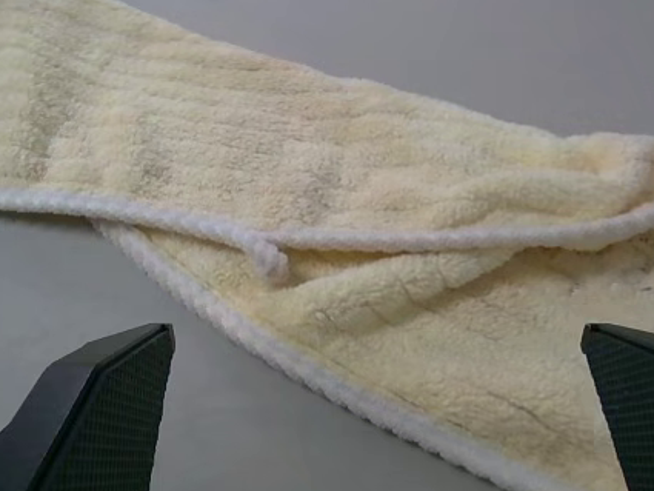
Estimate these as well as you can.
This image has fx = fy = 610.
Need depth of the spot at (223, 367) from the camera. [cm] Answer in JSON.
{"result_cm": 19.7}
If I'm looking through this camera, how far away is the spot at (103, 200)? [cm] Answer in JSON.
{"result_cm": 23.0}
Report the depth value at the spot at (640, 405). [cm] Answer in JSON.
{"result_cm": 8.6}
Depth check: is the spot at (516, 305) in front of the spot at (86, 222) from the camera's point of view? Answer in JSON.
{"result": true}
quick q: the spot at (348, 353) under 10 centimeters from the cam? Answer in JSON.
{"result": false}
